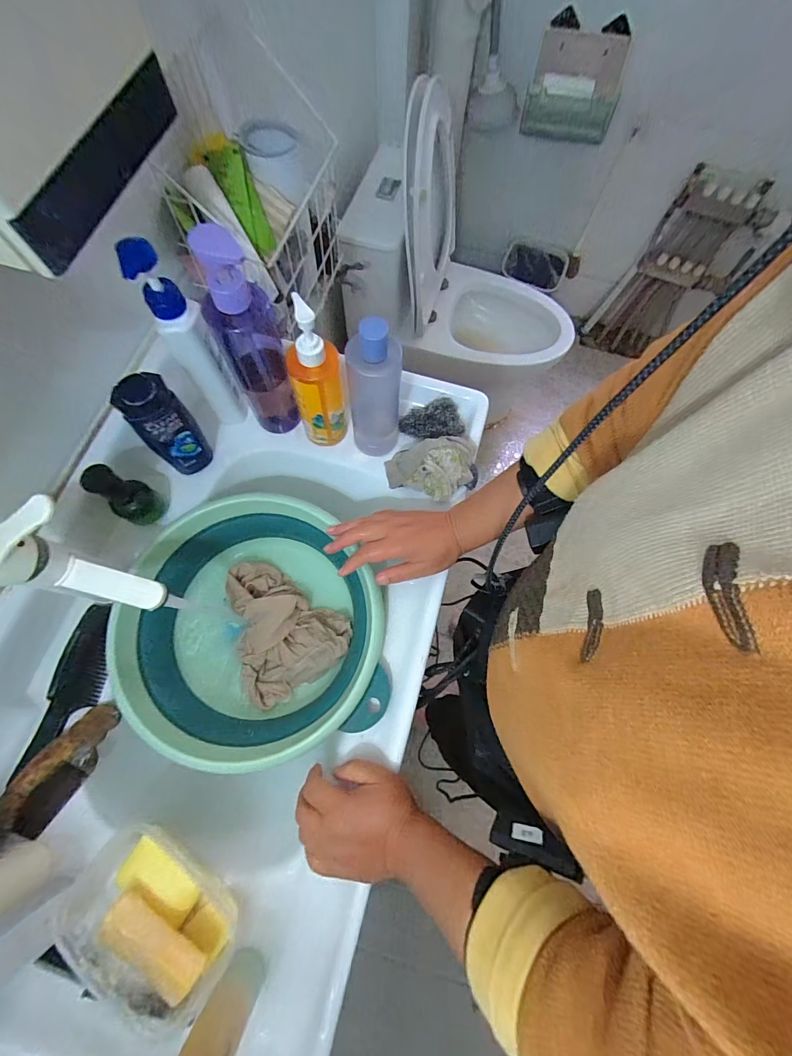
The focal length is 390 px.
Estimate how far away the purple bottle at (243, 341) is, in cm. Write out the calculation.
Endpoints: (194, 227), (296, 427)
Real span ~ 26.9 cm
Span in the image = sqrt((296 - 194)**2 + (427 - 227)**2) = 225 px
Distance = focal length * real span / span in the image = 390 * 26.9 / 225 = 46.6 cm
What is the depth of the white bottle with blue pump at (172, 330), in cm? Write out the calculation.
Endpoints: (127, 236), (243, 421)
Real span ~ 25.2 cm
Span in the image = sqrt((243 - 127)**2 + (421 - 236)**2) = 218 px
Distance = focal length * real span / span in the image = 390 * 25.2 / 218 = 45.1 cm
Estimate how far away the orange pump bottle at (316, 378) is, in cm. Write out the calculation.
Endpoints: (294, 291), (333, 446)
Real span ~ 19.8 cm
Span in the image = sqrt((333 - 294)**2 + (446 - 291)**2) = 160 px
Distance = focal length * real span / span in the image = 390 * 19.8 / 160 = 48.3 cm
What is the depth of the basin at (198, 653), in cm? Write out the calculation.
Endpoints: (106, 633), (384, 633)
Real span ~ 35.8 cm
Span in the image = 384 - 106 = 278 px
Distance = focal length * real span / span in the image = 390 * 35.8 / 278 = 50.2 cm
